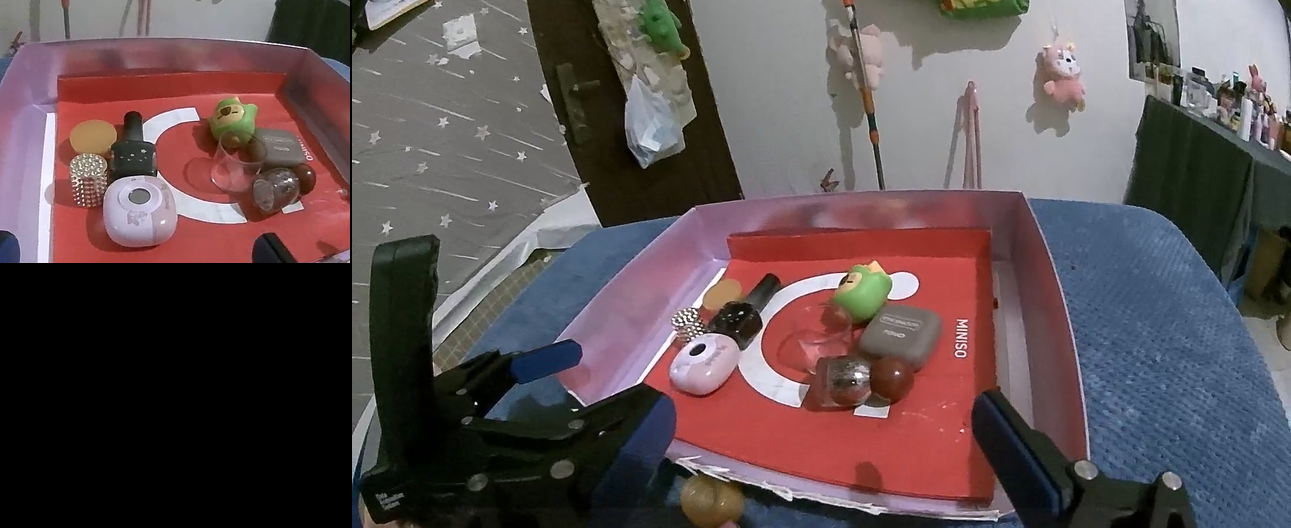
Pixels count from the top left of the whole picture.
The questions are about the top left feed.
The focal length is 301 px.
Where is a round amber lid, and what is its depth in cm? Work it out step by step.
Position in the image: (93, 136)
Edge pixels: (69, 135), (116, 139)
Apparent size = sqrt((116 - 69)^2 + (139 - 135)^2) = 47 px
Actual size ≈ 3.8 cm
Depth = focal length * actual size / apparent size = 301 * 3.8 / 47 = 24.3 cm
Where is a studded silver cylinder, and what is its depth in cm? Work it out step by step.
Position in the image: (88, 180)
Edge pixels: (88, 153), (88, 207)
Apparent size = 207 - 153 = 54 px
Actual size ≈ 3.7 cm
Depth = focal length * actual size / apparent size = 301 * 3.7 / 54 = 20.6 cm
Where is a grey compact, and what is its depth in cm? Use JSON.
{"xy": [280, 145], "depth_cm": 23.7}
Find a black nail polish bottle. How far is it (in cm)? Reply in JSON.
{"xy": [134, 152], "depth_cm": 22.1}
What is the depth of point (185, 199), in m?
0.216
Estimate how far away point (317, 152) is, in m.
0.258
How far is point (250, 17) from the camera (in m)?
1.443
